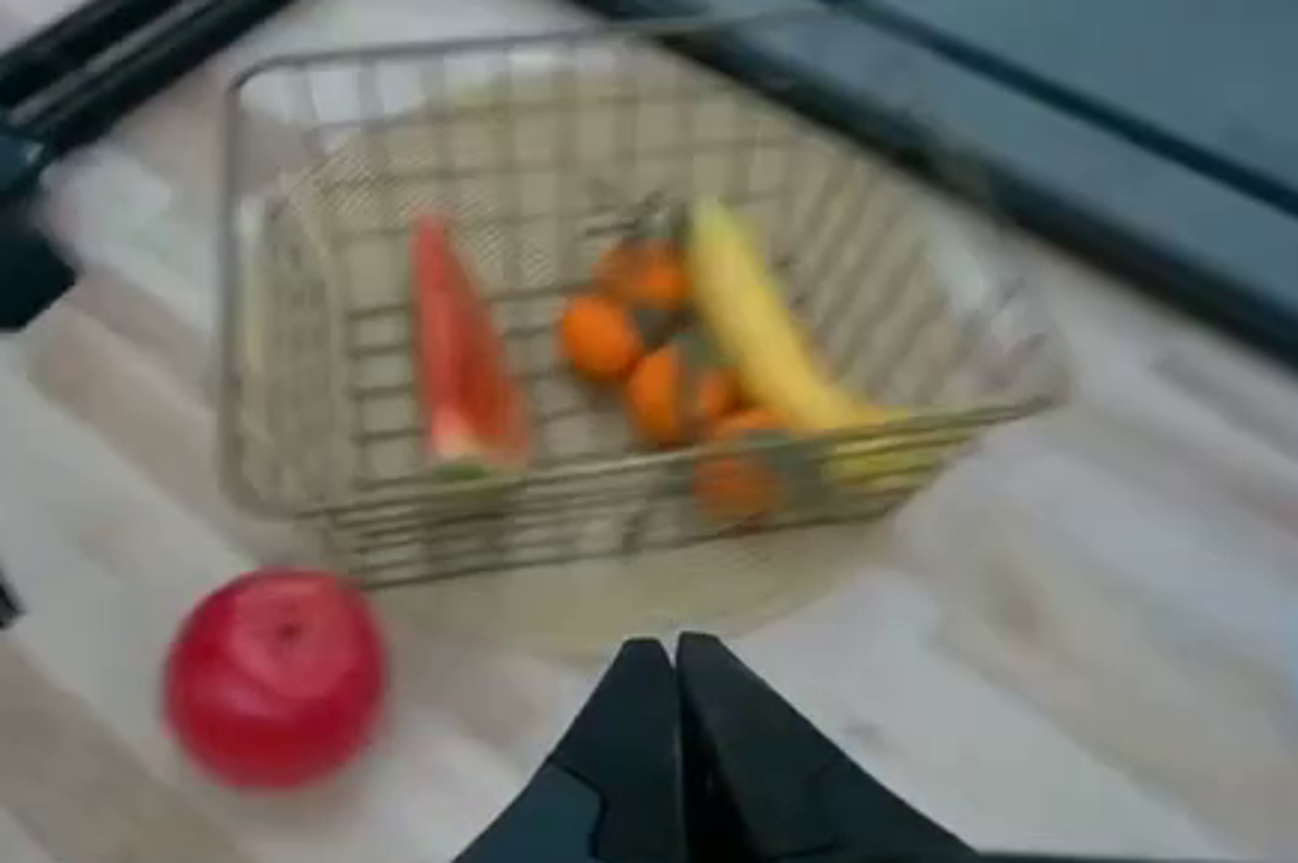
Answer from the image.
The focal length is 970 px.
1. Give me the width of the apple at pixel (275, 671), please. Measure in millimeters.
around 75 millimeters
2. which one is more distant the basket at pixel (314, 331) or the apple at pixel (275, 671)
the basket
